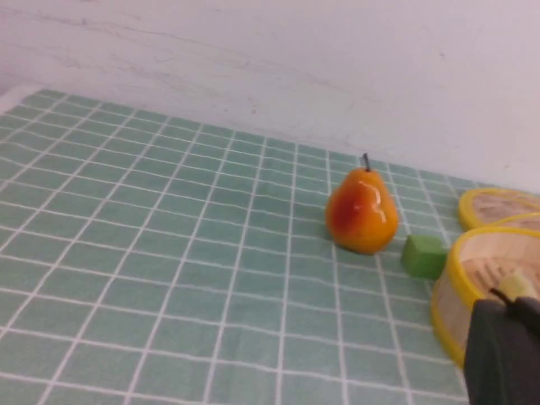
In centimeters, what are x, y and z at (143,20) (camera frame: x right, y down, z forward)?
(-17.3, -25.2, 72.4)

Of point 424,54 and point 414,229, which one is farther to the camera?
point 424,54

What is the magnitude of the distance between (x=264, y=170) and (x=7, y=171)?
11.72 inches

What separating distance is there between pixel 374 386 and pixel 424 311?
0.121 metres

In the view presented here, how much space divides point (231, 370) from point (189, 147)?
16.01 inches

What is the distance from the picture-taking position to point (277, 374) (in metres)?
0.367

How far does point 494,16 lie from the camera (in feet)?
2.227

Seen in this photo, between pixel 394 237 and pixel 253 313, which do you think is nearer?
pixel 253 313

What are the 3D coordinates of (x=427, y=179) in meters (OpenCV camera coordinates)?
(0.245, -0.036, 0.773)

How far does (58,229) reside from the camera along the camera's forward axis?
489 mm

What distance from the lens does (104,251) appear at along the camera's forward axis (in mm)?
469

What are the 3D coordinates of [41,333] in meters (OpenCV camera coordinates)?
(-0.160, 0.092, 0.371)

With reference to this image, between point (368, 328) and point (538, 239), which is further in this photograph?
point (538, 239)

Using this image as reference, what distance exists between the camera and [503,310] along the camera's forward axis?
104mm

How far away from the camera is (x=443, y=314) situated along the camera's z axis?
433mm

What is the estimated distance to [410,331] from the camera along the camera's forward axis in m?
0.436

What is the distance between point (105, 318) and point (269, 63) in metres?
0.472

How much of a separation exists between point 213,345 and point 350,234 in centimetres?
19.4

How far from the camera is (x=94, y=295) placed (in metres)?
0.415

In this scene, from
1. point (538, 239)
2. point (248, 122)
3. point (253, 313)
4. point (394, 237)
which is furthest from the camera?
point (248, 122)

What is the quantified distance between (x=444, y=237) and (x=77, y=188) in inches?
16.63

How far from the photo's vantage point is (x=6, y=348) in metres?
0.354

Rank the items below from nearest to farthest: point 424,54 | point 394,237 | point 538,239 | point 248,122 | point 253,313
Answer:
point 253,313 < point 538,239 < point 394,237 < point 424,54 < point 248,122
